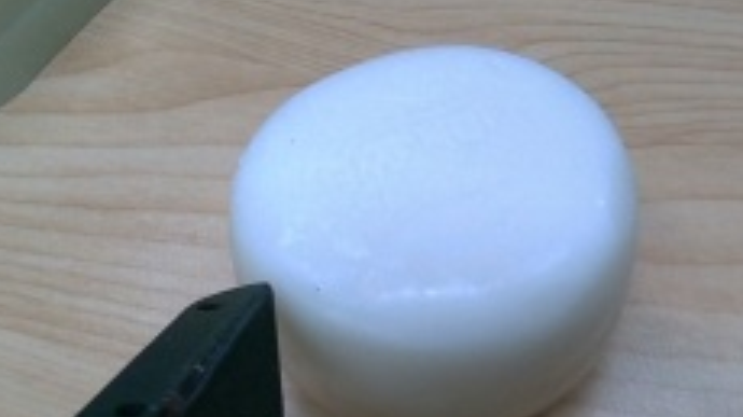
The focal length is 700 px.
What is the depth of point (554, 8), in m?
0.186
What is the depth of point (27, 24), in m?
0.175
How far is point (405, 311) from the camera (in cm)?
9.7
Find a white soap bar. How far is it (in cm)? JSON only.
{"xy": [431, 189], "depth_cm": 10.6}
